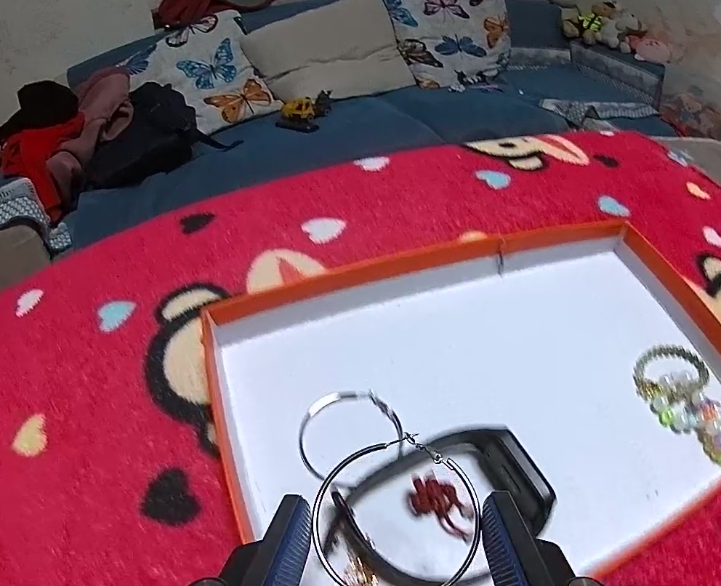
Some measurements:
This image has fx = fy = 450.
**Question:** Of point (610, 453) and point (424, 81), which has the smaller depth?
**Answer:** point (610, 453)

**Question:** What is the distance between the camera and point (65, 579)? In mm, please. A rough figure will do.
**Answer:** 154

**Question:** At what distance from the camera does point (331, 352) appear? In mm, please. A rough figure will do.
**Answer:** 243

